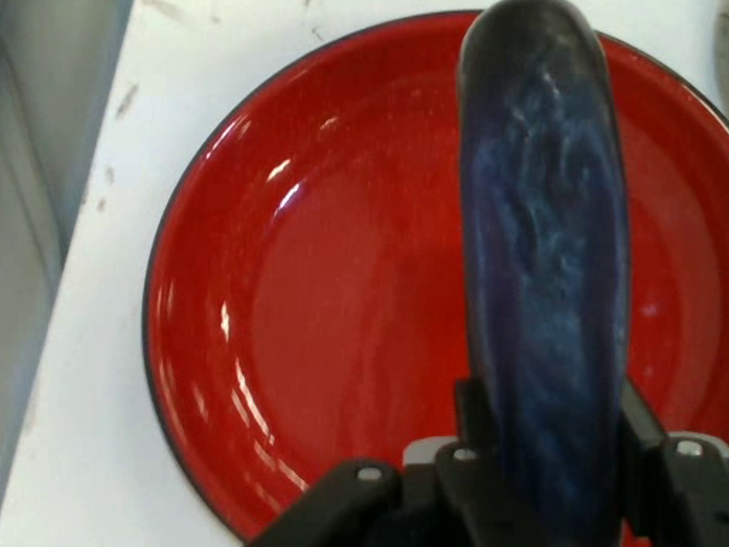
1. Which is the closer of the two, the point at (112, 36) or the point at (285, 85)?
The point at (285, 85).
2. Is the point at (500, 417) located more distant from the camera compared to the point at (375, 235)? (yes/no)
No.
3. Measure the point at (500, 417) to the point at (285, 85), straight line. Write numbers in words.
Twenty-four centimetres.
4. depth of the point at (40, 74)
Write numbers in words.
Sixty-five centimetres.
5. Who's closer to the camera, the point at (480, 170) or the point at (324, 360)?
The point at (480, 170).
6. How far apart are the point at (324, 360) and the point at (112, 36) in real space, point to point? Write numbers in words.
Forty-seven centimetres.
